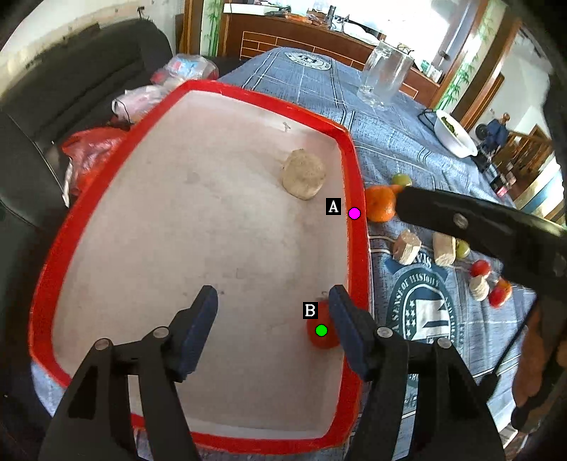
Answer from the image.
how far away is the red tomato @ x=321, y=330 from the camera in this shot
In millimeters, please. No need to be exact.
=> 120
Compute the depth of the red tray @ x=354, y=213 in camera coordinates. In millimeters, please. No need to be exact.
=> 176
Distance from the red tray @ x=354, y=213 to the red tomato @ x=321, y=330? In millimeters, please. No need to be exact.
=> 102
